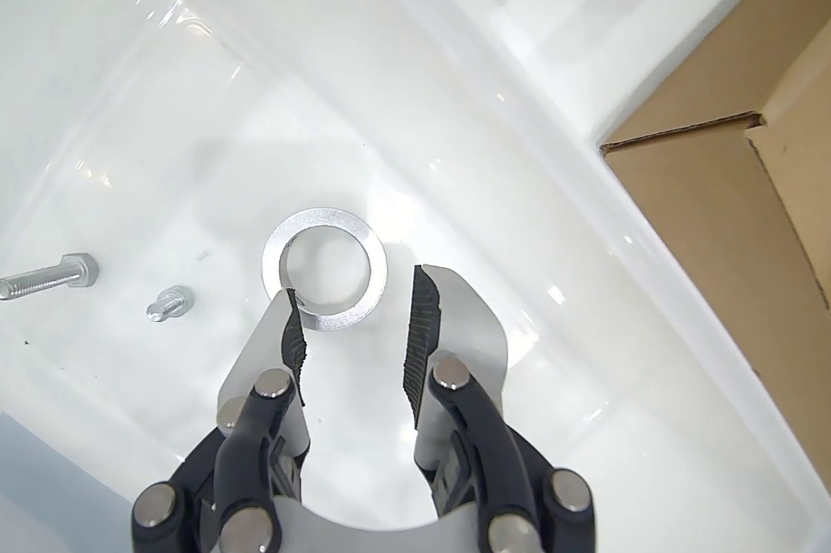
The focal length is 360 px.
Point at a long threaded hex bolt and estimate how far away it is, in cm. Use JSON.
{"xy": [46, 277], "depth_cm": 12.8}
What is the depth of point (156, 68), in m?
0.13
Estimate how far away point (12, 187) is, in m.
0.14
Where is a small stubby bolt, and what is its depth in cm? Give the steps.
Location: (171, 304)
Opposite edges: (147, 309), (194, 297)
Size in pixels = sqrt((194 - 147)**2 + (309 - 297)**2) = 49 px
Real size ~ 2.1 cm
Distance from the camera = focal length * real size / size in pixels = 360 * 2.1 / 49 = 15.4 cm
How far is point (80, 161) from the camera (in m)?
0.14
